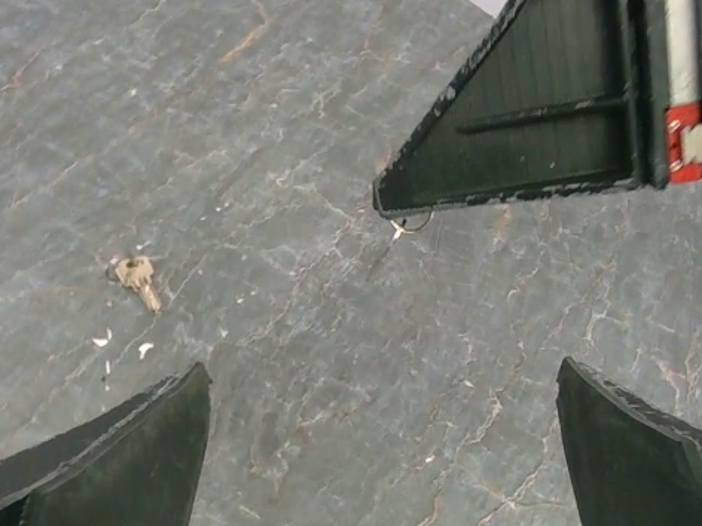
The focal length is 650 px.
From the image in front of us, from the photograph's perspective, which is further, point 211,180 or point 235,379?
point 211,180

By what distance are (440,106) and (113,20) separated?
0.46 m

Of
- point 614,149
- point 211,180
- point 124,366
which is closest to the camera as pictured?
point 614,149

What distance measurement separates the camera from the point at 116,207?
0.44m

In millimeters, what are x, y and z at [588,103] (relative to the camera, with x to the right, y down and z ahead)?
(66, -44, 177)

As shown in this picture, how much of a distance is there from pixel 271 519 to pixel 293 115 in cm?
32.0

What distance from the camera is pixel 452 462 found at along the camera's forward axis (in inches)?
14.62

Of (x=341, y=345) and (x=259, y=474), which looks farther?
(x=341, y=345)

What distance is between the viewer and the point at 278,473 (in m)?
0.35

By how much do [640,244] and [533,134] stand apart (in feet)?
1.23

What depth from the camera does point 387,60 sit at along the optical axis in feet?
1.96

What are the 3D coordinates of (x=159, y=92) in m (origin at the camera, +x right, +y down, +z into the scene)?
(-0.146, -0.131, 0.516)

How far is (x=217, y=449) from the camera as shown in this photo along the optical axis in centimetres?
35.3

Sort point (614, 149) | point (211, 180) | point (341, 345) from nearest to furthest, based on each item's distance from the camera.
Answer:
1. point (614, 149)
2. point (341, 345)
3. point (211, 180)

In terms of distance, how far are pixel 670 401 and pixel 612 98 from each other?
0.32 metres

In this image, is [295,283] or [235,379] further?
[295,283]

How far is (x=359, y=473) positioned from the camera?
35.8cm

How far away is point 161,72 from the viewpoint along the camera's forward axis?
20.97 inches

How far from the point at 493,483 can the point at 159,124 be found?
0.35 meters

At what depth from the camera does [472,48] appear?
640mm

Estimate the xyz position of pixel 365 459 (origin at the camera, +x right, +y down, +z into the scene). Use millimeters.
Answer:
(8, 113, 363)

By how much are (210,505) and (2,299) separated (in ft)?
0.57

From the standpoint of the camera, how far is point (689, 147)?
158 mm
